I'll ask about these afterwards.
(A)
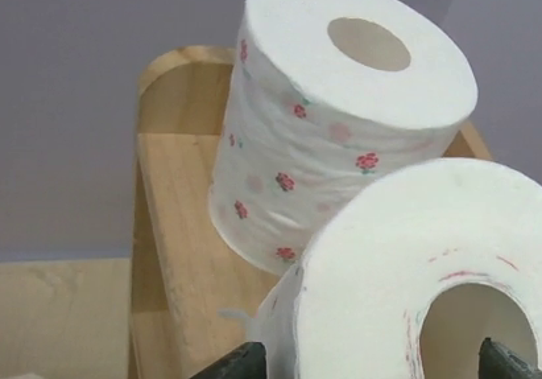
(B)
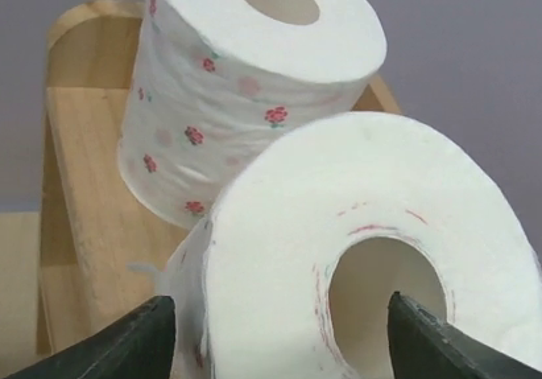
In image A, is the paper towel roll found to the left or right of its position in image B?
right
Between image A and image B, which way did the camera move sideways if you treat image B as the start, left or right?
left
